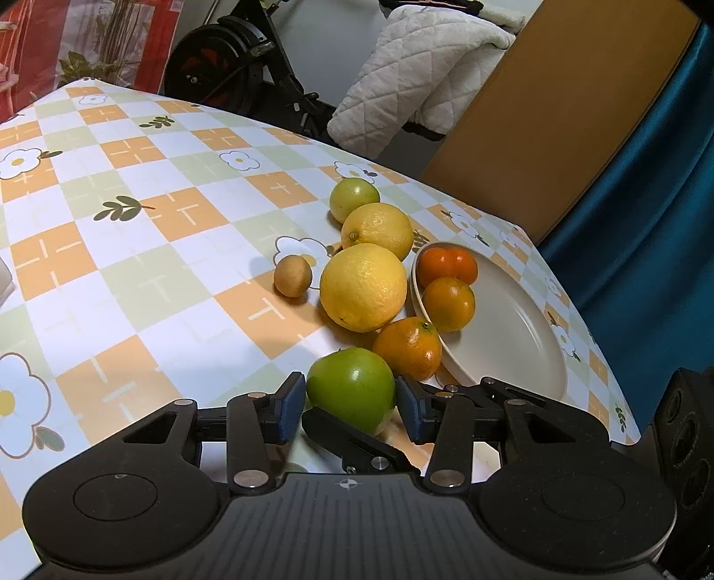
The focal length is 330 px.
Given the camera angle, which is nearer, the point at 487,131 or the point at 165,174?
the point at 165,174

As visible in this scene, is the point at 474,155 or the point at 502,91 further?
the point at 474,155

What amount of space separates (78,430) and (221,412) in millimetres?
87

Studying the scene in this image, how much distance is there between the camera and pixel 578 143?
509 millimetres

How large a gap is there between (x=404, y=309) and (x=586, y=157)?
0.602m

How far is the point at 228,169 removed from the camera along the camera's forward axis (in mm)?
288

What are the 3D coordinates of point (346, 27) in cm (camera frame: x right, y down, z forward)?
(-1.4, -105.9, 96.3)

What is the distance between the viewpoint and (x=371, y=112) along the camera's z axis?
28.05 inches

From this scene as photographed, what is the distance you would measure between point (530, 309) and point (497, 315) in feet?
0.171

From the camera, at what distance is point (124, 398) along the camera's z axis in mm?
128

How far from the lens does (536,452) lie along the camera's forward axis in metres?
0.062

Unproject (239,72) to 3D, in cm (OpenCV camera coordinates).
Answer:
(-38.1, -78.3, 89.5)

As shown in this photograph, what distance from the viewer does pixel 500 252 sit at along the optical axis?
464 millimetres

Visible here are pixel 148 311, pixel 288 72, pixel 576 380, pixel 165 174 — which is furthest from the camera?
pixel 288 72

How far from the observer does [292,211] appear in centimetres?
28.8

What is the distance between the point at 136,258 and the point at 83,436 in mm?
118

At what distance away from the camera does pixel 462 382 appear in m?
0.222

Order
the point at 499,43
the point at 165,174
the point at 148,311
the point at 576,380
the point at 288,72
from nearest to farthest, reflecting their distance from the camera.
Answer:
1. the point at 148,311
2. the point at 165,174
3. the point at 576,380
4. the point at 499,43
5. the point at 288,72

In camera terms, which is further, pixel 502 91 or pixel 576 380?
pixel 502 91

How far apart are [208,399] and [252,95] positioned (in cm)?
114.4

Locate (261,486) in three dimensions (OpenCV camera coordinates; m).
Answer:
(-0.018, 0.038, 0.058)

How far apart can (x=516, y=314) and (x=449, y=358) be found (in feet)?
0.560

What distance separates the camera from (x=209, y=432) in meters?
0.092
